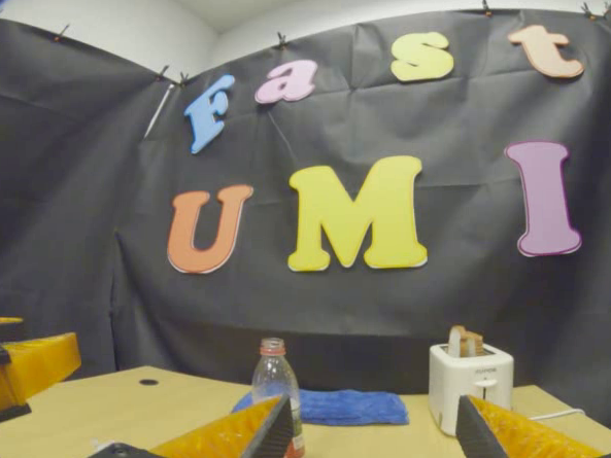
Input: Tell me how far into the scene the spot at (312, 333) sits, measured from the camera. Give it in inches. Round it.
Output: I'd say 31 inches.
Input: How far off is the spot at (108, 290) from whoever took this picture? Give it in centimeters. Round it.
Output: Roughly 102 centimeters from the viewpoint.
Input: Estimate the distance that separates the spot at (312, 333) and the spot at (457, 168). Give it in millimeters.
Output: It's about 575 millimeters.
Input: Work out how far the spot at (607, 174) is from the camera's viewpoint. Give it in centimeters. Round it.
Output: I'd estimate 56 centimeters.
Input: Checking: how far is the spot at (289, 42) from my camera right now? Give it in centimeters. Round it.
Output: The depth is 113 centimeters.
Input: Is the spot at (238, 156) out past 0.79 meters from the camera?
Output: Yep
